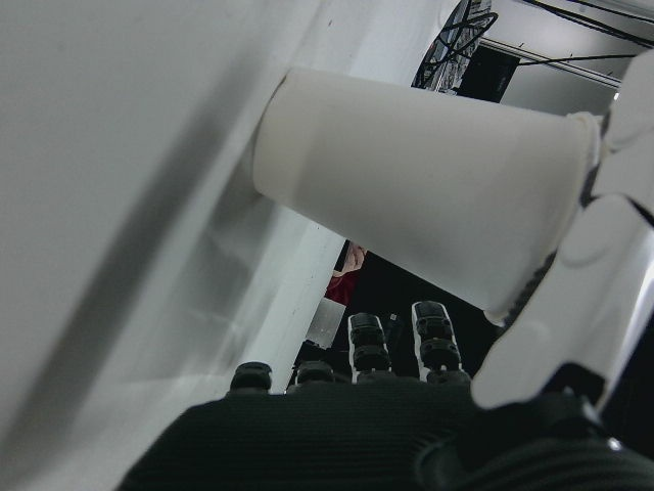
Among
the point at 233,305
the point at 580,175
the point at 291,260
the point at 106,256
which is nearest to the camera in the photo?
the point at 106,256

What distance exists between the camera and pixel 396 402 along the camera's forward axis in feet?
0.297

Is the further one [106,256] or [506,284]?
[506,284]

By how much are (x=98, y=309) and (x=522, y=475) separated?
0.097 m

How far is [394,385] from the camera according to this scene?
9.9cm

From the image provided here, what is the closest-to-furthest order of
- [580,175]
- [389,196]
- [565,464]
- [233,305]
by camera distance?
[565,464] < [580,175] < [389,196] < [233,305]

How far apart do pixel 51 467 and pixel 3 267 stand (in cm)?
6.6

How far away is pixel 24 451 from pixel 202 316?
8.4 centimetres

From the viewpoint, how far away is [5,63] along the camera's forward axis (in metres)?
0.068

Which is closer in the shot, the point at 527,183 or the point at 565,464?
the point at 565,464

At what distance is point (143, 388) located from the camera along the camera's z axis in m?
0.156

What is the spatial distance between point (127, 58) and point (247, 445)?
0.250 feet

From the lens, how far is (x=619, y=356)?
76 millimetres

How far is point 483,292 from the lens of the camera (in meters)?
0.157

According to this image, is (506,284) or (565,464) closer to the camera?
(565,464)

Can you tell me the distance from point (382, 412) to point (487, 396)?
0.063 feet

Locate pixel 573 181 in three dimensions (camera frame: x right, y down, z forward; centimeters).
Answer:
(6.8, -1.9, 13.2)

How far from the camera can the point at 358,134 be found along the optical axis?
0.516 ft

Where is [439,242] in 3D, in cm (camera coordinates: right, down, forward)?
(3.6, -0.2, 15.3)

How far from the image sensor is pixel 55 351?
10.4 centimetres

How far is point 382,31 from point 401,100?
0.598 feet

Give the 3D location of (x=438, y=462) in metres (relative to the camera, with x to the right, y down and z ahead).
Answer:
(0.018, 0.035, 0.078)

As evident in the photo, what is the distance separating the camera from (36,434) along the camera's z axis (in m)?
0.108
